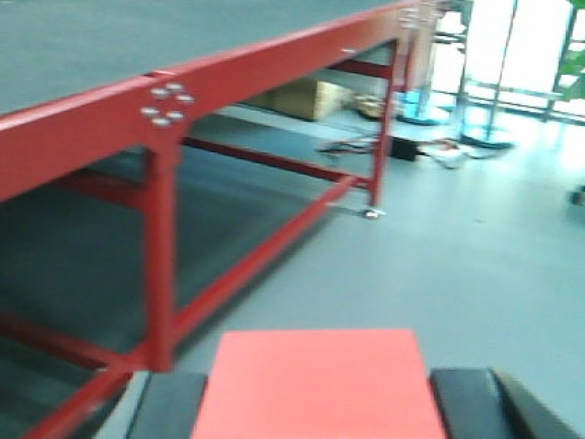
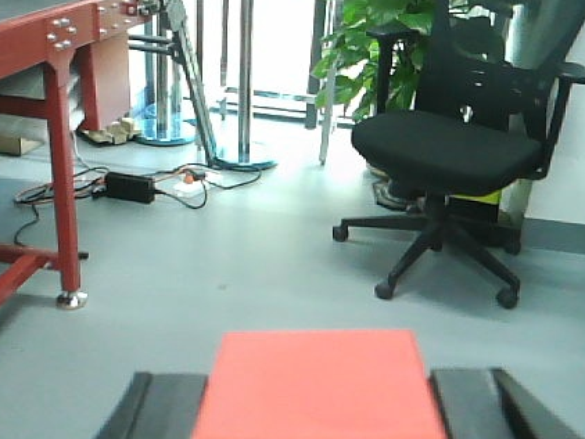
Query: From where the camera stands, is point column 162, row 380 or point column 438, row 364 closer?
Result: Point column 162, row 380
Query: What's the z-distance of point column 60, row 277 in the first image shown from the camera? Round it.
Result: 2.1 m
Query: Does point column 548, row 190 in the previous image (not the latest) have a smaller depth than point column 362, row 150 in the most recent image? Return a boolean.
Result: False
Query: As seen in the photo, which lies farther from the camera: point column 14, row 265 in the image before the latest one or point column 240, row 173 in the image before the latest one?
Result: Point column 240, row 173 in the image before the latest one
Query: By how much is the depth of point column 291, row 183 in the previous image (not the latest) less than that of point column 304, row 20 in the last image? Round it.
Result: 0.5 m
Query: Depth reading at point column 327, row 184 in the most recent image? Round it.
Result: 2.9 m
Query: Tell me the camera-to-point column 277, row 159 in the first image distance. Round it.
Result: 2.9 m
